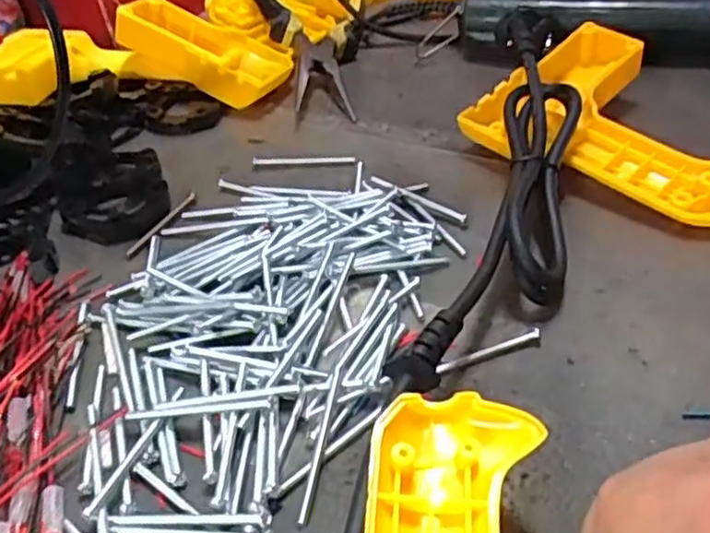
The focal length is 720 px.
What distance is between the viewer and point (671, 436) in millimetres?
265

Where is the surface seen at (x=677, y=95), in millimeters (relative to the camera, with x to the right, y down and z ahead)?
(212, -113, 467)

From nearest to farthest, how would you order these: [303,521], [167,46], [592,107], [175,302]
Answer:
[303,521]
[175,302]
[592,107]
[167,46]

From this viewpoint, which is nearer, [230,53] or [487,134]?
[487,134]

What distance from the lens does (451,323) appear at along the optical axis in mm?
269

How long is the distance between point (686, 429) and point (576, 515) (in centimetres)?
6.0

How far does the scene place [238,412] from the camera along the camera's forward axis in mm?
282

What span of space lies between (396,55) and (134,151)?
8.20 inches

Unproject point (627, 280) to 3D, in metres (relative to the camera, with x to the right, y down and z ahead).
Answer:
(0.128, 0.007, 0.334)

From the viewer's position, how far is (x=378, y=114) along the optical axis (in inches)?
18.93

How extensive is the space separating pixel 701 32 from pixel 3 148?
0.457 meters

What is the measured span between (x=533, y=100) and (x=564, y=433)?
0.200 meters

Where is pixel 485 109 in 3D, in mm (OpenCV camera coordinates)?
(77, -93, 423)

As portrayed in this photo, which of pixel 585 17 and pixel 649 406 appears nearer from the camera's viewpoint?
pixel 649 406

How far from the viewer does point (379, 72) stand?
52.4cm

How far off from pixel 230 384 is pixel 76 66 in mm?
324

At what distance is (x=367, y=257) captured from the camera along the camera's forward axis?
0.353 m

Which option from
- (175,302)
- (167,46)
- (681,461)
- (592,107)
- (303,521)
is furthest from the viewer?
(167,46)

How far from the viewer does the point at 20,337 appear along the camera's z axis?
326mm

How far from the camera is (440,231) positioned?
369mm

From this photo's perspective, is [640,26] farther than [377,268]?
Yes

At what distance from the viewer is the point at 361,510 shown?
20.6cm

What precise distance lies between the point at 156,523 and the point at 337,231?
6.28 inches
